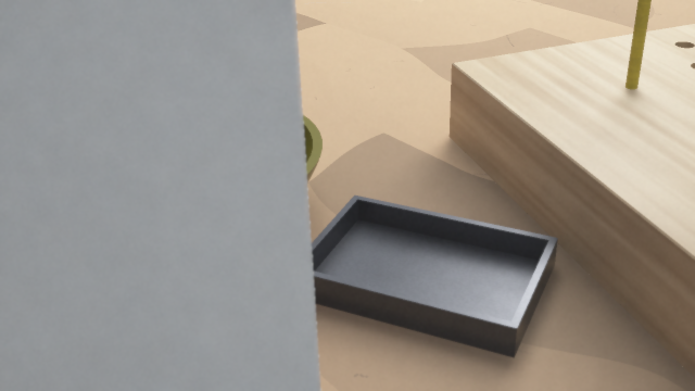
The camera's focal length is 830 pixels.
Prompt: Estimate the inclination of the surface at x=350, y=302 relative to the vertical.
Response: Approx. 0°.

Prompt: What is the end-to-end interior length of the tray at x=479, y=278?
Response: Approx. 6.4cm.

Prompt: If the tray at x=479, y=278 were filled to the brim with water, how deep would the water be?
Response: Approx. 0.8cm.

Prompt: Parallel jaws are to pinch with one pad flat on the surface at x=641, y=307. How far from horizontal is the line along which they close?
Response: Approx. 0°.

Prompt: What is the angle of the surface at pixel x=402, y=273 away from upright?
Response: Approx. 90°.

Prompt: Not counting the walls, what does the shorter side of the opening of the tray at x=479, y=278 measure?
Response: Approx. 4.2cm.

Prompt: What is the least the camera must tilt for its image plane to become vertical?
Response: Approx. 31°.

